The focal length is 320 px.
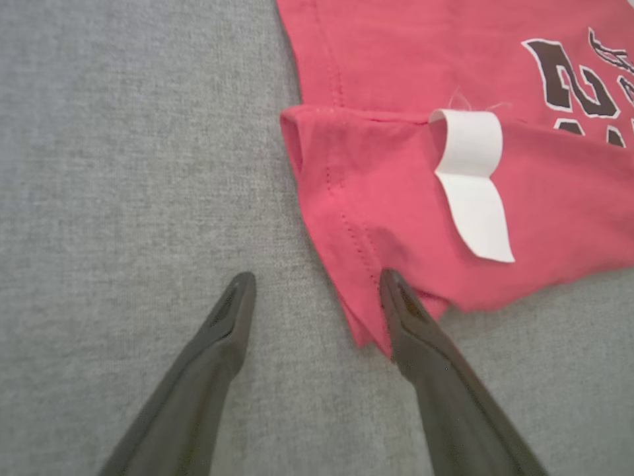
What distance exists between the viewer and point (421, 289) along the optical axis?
0.348ft

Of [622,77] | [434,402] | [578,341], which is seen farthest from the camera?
[622,77]

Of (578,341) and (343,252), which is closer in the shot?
(343,252)

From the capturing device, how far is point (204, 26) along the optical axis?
11.6 centimetres

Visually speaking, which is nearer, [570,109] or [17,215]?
[17,215]

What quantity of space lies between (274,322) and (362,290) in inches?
1.20

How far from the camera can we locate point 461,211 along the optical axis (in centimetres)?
11.5

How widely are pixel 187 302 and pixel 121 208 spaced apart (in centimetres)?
3.3

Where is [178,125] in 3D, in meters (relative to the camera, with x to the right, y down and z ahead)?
(-0.044, -0.036, 0.104)

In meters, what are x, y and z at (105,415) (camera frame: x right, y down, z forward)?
(-0.056, 0.047, 0.082)

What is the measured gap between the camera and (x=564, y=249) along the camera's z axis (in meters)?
0.134

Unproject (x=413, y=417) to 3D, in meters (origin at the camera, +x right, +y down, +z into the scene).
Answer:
(0.035, 0.065, 0.113)

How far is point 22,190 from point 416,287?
11.8 centimetres

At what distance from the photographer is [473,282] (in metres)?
0.111

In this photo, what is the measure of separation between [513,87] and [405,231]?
11.6cm

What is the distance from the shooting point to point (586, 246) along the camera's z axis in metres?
0.142

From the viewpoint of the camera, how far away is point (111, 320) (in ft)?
0.283

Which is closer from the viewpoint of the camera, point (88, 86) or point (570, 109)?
point (88, 86)

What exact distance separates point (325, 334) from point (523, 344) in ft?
0.308

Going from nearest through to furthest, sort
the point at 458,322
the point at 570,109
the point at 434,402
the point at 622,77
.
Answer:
the point at 434,402 < the point at 458,322 < the point at 570,109 < the point at 622,77

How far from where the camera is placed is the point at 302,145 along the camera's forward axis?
0.104m

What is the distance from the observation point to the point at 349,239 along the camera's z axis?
0.351ft

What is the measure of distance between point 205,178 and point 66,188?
0.038 m
